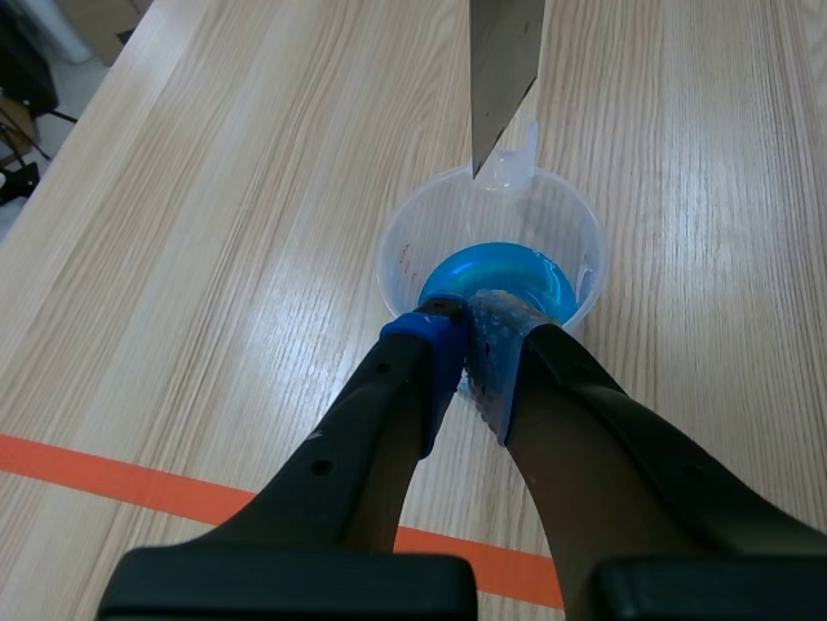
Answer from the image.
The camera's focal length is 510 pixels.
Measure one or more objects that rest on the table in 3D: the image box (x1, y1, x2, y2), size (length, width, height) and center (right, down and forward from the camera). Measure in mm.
clear plastic measuring cup: [376, 124, 607, 332]; [90, 83, 88]; [36, -9, 245] mm

